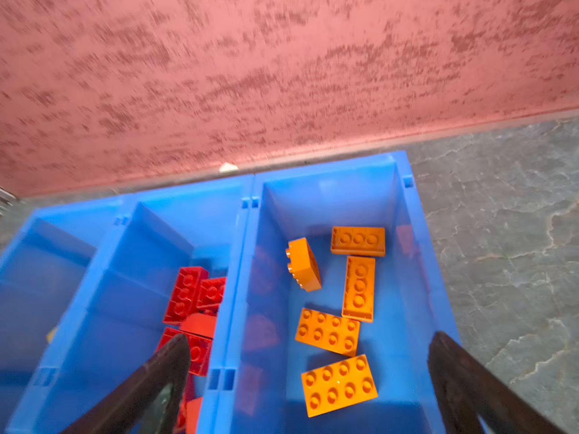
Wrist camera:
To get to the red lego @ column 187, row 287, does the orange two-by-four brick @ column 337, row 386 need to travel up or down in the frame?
up
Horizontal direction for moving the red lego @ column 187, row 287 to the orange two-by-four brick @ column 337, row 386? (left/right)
right
